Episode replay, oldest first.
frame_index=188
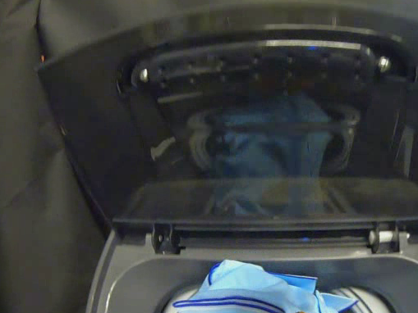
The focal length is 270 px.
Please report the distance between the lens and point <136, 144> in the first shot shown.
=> ~234 mm
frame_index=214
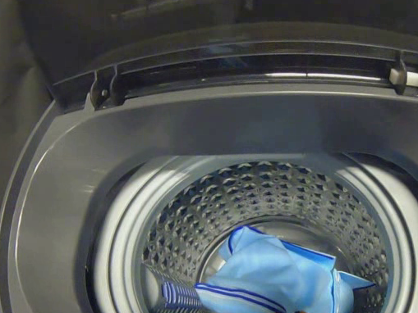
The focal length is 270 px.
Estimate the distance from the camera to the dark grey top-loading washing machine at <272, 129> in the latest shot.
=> ~182 mm
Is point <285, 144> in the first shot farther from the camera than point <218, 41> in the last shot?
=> Yes
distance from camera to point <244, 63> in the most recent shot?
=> ~174 mm
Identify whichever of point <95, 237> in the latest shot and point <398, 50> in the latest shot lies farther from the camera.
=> Point <95, 237> in the latest shot
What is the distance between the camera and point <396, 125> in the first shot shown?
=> ~166 mm
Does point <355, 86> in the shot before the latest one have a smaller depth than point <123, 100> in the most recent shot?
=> Yes
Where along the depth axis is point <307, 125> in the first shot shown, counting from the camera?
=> ~188 mm
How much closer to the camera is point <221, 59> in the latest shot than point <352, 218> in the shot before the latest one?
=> 34 mm
